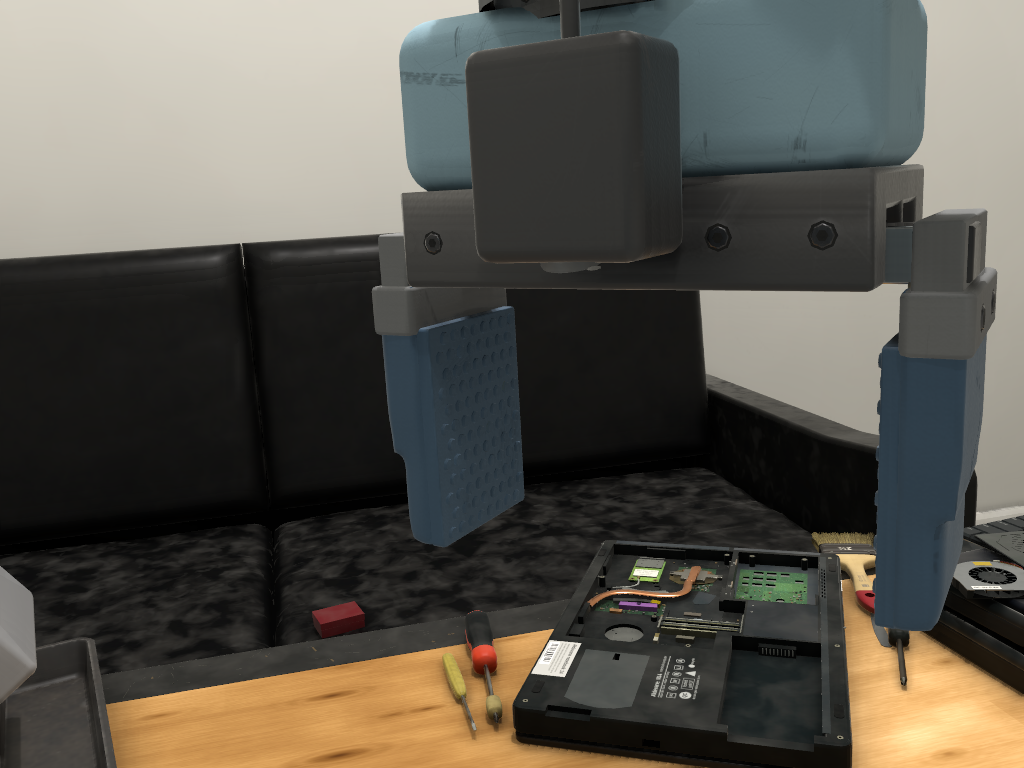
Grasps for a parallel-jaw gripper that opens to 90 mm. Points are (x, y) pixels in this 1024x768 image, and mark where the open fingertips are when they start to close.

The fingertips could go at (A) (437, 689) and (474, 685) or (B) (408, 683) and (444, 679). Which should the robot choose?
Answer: A

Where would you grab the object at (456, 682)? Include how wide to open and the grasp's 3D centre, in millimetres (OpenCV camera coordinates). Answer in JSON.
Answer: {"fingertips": [[437, 691], [475, 684]], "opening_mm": 32, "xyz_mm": [-46, 255, 792]}

